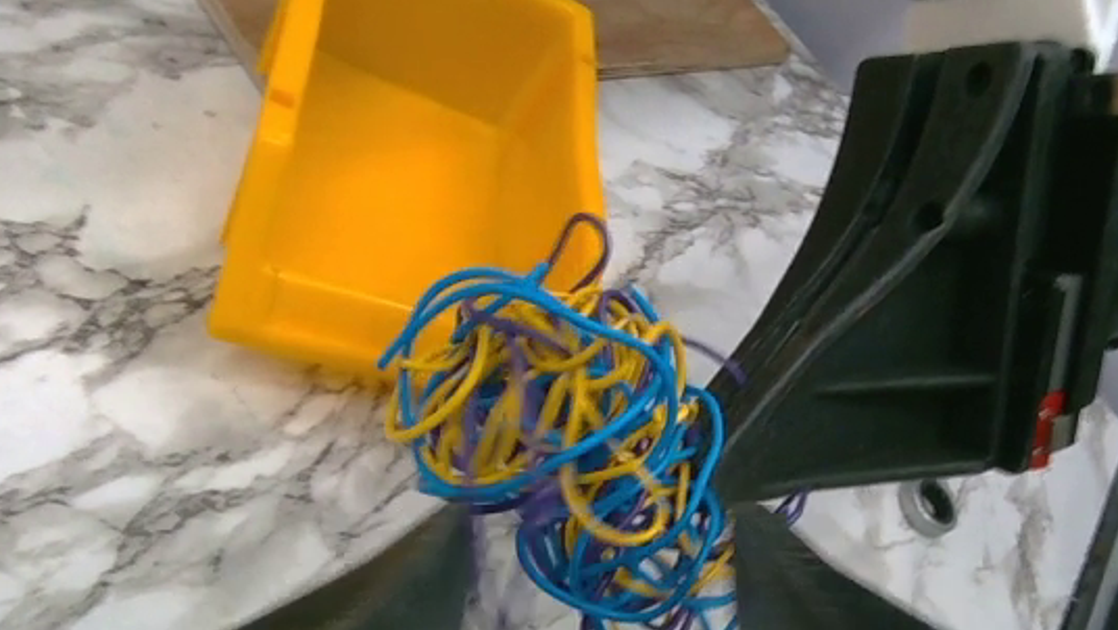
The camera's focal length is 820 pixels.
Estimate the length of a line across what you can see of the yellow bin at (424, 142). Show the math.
Physical size: about 12.0 cm
Edges: (262, 116), (600, 189)
Size in the image = sqrt((600 - 262)^2 + (189 - 116)^2) = 346 px
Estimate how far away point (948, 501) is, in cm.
46.5
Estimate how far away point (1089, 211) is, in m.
0.187
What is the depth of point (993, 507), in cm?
50.5
